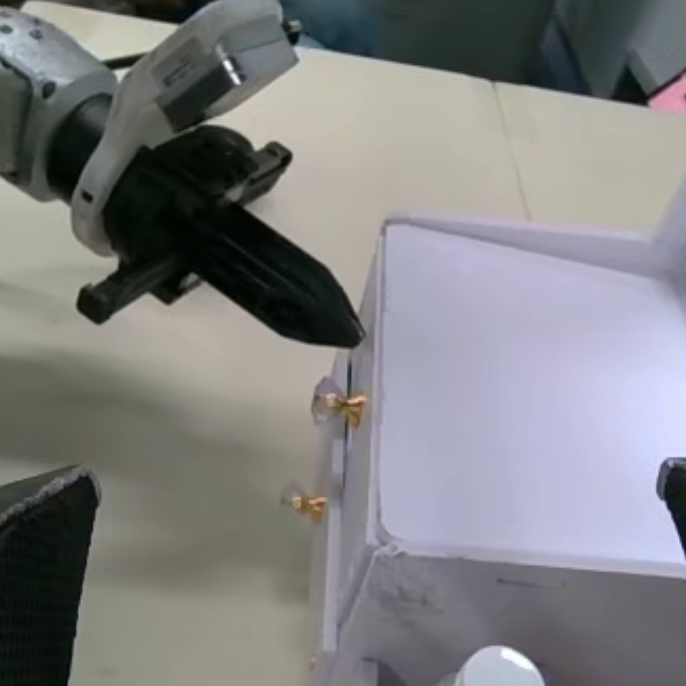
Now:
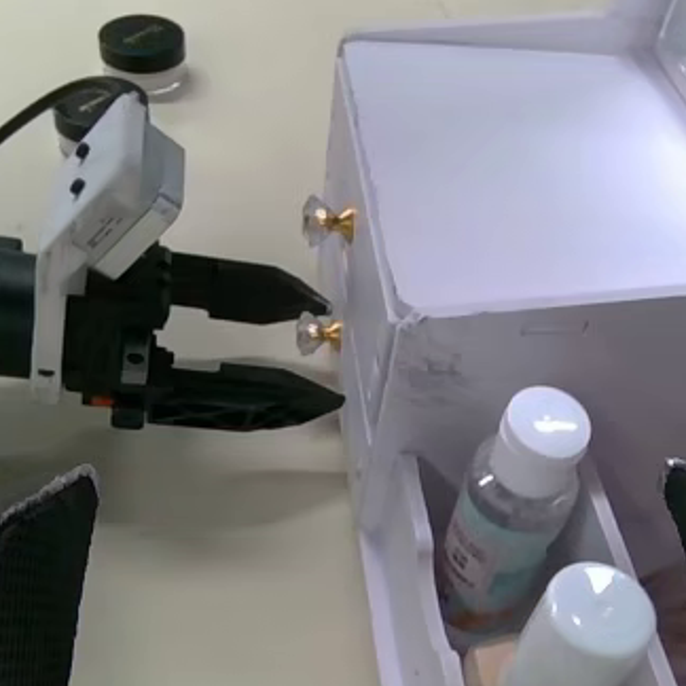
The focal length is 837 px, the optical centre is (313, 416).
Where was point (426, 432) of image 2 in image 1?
[391, 648]
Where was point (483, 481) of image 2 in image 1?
out of view
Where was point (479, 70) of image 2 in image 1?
[512, 279]
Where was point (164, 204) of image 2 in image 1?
moved
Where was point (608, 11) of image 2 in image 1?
[655, 231]
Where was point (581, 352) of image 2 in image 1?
[558, 601]
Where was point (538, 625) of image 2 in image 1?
out of view
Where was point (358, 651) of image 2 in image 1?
out of view
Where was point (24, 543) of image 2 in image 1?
on the gripper
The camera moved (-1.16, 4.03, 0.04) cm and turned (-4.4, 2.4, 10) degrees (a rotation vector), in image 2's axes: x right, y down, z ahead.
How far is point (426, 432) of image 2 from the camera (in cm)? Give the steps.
In image 1: (391, 648)
Lens distortion: small
Corrected for the turn = (391, 648) rotated by (4.4, -2.4, -10) degrees = (388, 566)
Parallax in y = 566 - 432 = 134 px
Pixels from centre = 566 - 416 = 150 px
Depth = (focal length * move down - pixels from centre * move ahead) / parallax = (837 * 4.03 - 150 * 0.04) / 134 = (3373.11 - 6) / 134 = 3367.11 / 134 = 25.1 cm
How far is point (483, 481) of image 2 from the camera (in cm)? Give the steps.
In image 1: out of view, so can't triangulate
Estimated depth: about 22.4 cm
